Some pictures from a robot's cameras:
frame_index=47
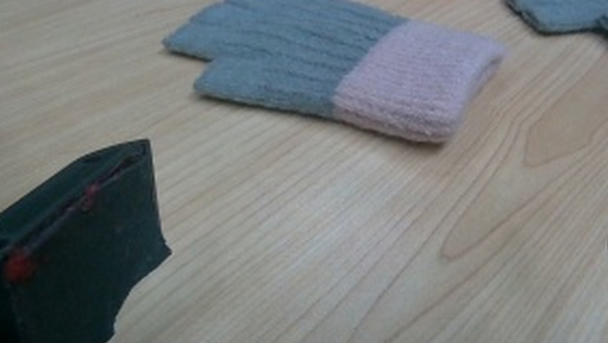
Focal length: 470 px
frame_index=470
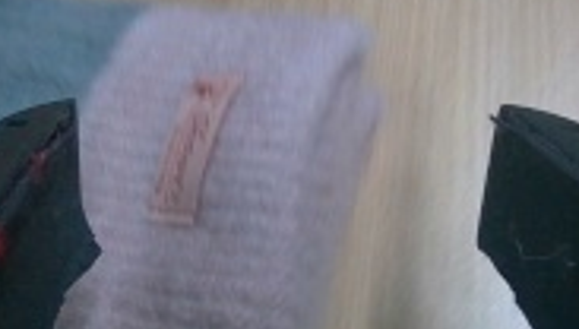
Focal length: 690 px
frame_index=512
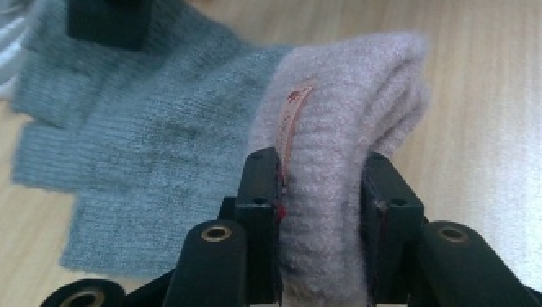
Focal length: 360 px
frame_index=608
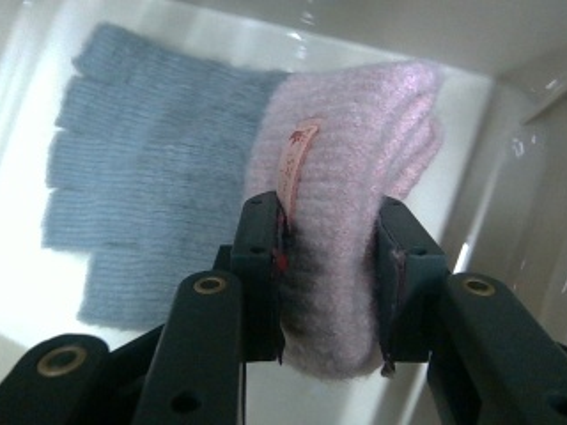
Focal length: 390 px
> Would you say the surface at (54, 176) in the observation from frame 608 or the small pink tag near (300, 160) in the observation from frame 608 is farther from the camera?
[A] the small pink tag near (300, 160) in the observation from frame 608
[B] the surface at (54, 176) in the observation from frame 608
[B]
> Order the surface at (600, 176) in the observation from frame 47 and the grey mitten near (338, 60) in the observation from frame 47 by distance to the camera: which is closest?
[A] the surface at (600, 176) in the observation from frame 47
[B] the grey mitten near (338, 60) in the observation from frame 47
[A]
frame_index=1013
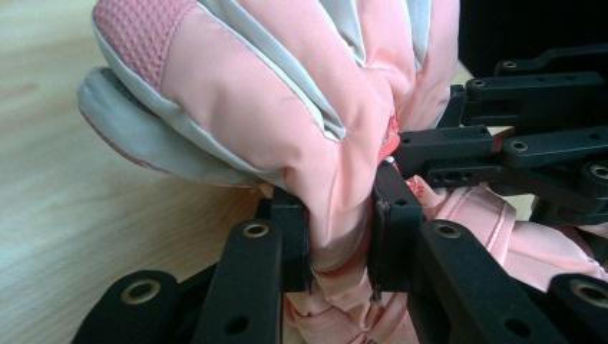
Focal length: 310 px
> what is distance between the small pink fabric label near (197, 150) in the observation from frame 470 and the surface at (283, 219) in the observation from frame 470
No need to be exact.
1 inch
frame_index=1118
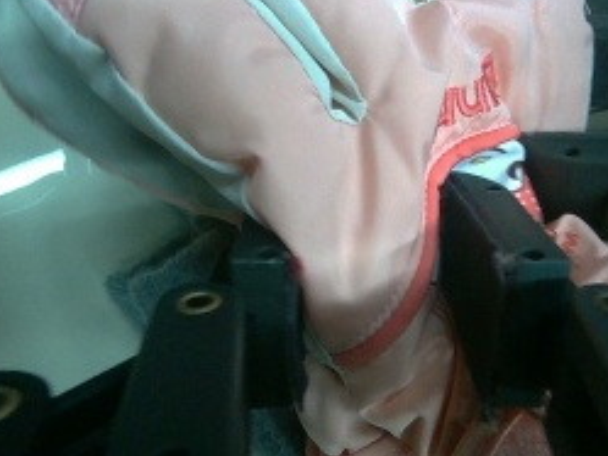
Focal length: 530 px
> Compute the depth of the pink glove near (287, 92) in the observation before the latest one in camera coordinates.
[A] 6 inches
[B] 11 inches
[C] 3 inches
[C]
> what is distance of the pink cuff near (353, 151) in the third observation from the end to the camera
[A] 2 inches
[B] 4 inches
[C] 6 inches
[B]
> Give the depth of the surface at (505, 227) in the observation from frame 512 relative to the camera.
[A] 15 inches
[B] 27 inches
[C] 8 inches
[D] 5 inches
[D]
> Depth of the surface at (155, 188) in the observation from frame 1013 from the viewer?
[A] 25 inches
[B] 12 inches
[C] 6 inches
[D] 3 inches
[C]
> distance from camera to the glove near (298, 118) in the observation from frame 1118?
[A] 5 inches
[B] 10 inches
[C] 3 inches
[C]
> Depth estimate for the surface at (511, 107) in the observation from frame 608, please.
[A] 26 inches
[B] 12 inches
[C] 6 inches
[C]
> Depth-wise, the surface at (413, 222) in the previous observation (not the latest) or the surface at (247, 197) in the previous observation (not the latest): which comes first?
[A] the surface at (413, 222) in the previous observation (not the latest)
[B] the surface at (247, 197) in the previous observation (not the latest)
[A]
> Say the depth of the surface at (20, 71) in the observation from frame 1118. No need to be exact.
3 inches
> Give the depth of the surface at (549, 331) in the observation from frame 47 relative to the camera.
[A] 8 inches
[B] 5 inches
[B]
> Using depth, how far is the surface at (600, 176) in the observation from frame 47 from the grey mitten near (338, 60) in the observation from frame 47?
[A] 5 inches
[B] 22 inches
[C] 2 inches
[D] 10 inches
[A]
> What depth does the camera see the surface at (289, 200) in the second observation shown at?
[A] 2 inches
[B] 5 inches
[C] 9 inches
[B]
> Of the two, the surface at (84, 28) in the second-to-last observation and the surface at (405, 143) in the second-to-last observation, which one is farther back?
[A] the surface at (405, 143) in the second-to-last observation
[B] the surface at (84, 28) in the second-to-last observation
[B]
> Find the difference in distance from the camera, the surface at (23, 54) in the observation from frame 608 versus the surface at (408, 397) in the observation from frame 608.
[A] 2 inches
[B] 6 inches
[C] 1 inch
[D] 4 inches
[A]
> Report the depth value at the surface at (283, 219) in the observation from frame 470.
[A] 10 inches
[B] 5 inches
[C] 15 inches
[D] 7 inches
[B]
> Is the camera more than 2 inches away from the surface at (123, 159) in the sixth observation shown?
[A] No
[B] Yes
[B]
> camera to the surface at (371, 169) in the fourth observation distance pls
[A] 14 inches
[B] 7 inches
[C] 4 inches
[C]
